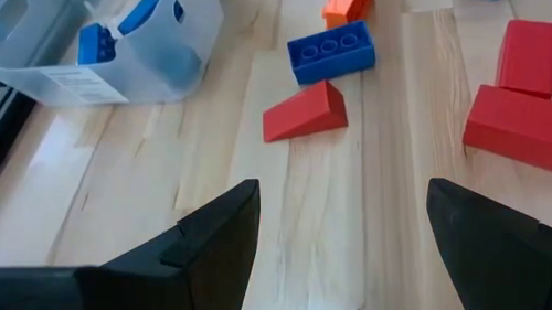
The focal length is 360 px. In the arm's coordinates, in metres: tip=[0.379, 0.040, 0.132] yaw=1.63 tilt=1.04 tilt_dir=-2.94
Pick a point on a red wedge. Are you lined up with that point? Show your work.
Red wedge: at (306, 113)
Spot straight below the gripper: (379, 297)
Error right in the image ≈ -0.036 m
Error up in the image ≈ 0.117 m
Image right, in the arm's axes = (cos(yaw), sin(yaw)) = (cos(1.63), sin(1.63)) = (-0.059, 0.998)
Image up, in the arm's axes = (-sin(yaw), cos(yaw)) = (-0.998, -0.059)
Move = error right × image right + error up × image up = -0.036 × (-0.059, 0.998) + 0.117 × (-0.998, -0.059) = (-0.115, -0.043) m
New position = tip + move = (0.379, 0.040) + (-0.115, -0.043) = (0.264, -0.003) m
Length of the move = √((-0.115)² + (-0.043)²) = 0.123 m
Lined up (within 0.02 m)? 0.123 ≥ 0.02, so no
